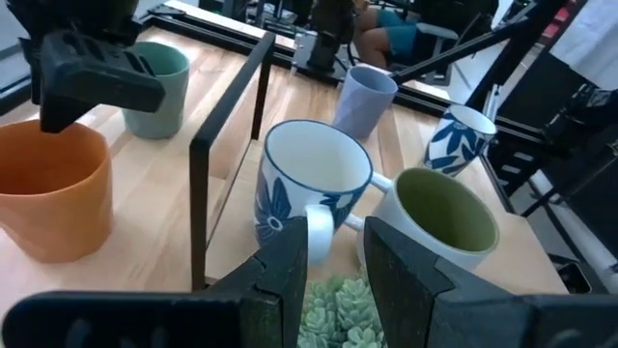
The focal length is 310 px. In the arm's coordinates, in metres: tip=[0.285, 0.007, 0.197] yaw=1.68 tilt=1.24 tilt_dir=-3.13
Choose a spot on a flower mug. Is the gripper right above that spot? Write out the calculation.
Flower mug: at (316, 169)
Spot straight below the gripper: below the picture
Gap right in the picture ≈ 0.013 m
Gap up in the picture ≈ 0.130 m
Picture right, in the arm's axes = (cos(yaw), sin(yaw)) = (cos(1.68), sin(1.68)) = (-0.109, 0.994)
Picture up, in the arm's axes = (-sin(yaw), cos(yaw)) = (-0.994, -0.109)
Move = gap right × picture right + gap up × picture up = 0.013 × (-0.109, 0.994) + 0.130 × (-0.994, -0.109) = (-0.131, -0.001) m
Goal = tip + move = (0.285, 0.007) + (-0.131, -0.001) = (0.154, 0.006) m
Length of the move = √((-0.131)² + (-0.001)²) = 0.131 m
Lined up (within 0.02 m)? 0.131 ≥ 0.02, so no
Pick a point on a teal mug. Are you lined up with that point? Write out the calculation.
Teal mug: at (157, 125)
Spot straight below the gripper: below the picture
Gap right in the picture ≈ -0.170 m
Gap up in the picture ≈ 0.279 m
Picture right, in the arm's axes = (cos(yaw), sin(yaw)) = (cos(1.68), sin(1.68)) = (-0.109, 0.994)
Picture up, in the arm's axes = (-sin(yaw), cos(yaw)) = (-0.994, -0.109)
Move = gap right × picture right + gap up × picture up = -0.170 × (-0.109, 0.994) + 0.279 × (-0.994, -0.109) = (-0.259, -0.199) m
Goal = tip + move = (0.285, 0.007) + (-0.259, -0.199) = (0.026, -0.192) m
Length of the move = √((-0.259)² + (-0.199)²) = 0.327 m
Lined up (within 0.02 m)? 0.327 ≥ 0.02, so no
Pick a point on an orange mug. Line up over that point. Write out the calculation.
Orange mug: at (54, 164)
Spot straight below the gripper: below the picture
Gap right in the picture ≈ -0.209 m
Gap up in the picture ≈ 0.148 m
Picture right, in the arm's axes = (cos(yaw), sin(yaw)) = (cos(1.68), sin(1.68)) = (-0.109, 0.994)
Picture up, in the arm's axes = (-sin(yaw), cos(yaw)) = (-0.994, -0.109)
Move = gap right × picture right + gap up × picture up = -0.209 × (-0.109, 0.994) + 0.148 × (-0.994, -0.109) = (-0.124, -0.224) m
Goal = tip + move = (0.285, 0.007) + (-0.124, -0.224) = (0.161, -0.217) m
Length of the move = √((-0.124)² + (-0.224)²) = 0.256 m
Already lined up (within 0.02 m)? 0.256 ≥ 0.02, so no
